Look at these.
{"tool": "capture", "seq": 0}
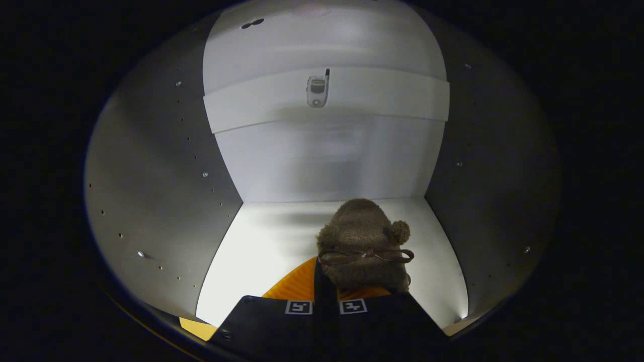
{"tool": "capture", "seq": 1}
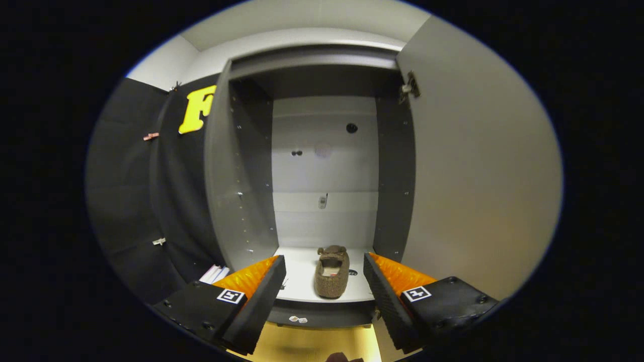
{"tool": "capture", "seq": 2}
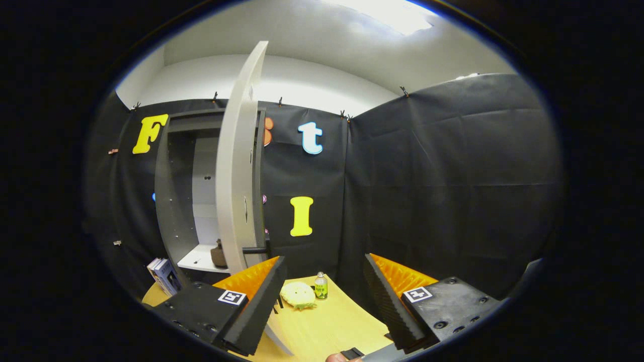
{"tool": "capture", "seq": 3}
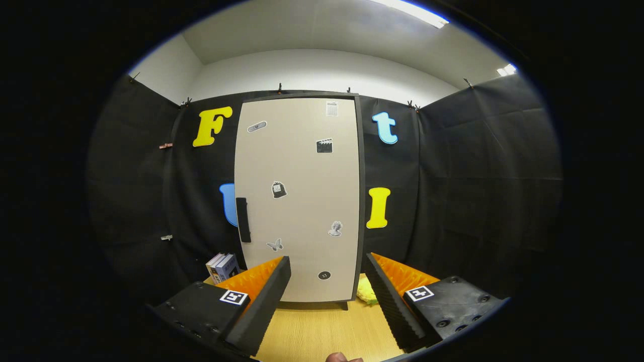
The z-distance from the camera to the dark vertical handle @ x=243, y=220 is 368 millimetres.
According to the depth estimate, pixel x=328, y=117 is 381 millimetres from the camera.
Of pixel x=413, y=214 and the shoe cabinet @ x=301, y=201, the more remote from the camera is pixel x=413, y=214.
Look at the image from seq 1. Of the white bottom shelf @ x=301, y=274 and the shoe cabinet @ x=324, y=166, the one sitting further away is the shoe cabinet.
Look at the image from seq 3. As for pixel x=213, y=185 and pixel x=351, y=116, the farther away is pixel x=213, y=185.
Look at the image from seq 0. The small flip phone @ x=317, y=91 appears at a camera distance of 156 millimetres.
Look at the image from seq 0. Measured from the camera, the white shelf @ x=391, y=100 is 158 millimetres away.
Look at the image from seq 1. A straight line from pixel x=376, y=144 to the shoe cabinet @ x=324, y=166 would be 179 millimetres long.
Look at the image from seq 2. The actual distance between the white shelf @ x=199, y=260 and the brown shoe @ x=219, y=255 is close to 146 millimetres.
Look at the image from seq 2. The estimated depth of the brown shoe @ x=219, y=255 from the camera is 413 millimetres.
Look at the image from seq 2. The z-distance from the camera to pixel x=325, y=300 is 617 millimetres.
